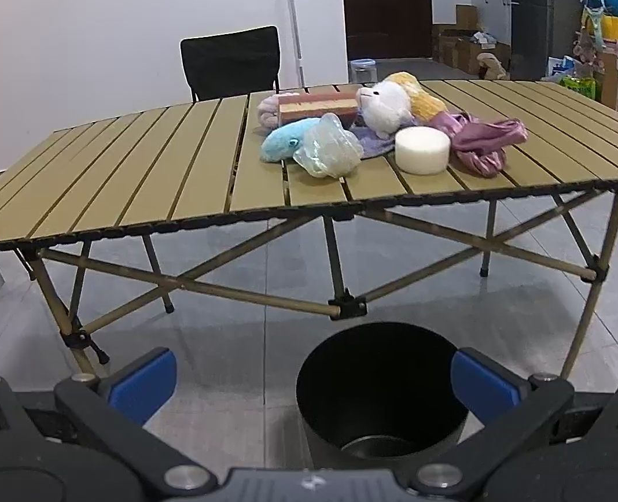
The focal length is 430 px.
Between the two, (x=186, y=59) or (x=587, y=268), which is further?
(x=186, y=59)

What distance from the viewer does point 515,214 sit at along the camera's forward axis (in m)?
1.330

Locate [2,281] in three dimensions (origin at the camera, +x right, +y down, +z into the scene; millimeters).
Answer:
(-1087, 110, 1253)

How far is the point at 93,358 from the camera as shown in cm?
95.0

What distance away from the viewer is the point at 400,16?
381.9 centimetres

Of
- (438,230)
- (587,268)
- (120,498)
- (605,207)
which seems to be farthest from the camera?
(605,207)

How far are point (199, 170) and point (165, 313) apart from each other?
663 mm

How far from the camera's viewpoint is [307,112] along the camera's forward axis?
0.523 m

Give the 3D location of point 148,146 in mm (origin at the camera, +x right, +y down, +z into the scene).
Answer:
(-255, -166, 639)

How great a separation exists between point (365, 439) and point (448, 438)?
319 mm

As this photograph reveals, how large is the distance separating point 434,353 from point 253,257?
0.780 metres

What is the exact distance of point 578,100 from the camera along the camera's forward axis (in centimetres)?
73.3

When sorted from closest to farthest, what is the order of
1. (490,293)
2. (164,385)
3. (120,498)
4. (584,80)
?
(120,498) < (164,385) < (490,293) < (584,80)

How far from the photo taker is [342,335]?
1.908 ft

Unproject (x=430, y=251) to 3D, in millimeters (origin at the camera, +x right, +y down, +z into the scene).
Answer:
(346, 1, 1205)

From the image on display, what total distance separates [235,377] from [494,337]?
22.68 inches

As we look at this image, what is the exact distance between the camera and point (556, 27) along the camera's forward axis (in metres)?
2.270

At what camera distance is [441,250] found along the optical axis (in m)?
1.200

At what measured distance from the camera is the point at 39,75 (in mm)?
1790

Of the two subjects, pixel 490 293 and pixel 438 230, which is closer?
pixel 438 230

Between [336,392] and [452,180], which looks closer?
[452,180]

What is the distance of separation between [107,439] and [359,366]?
58.0 centimetres

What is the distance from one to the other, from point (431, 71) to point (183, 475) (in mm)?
3966
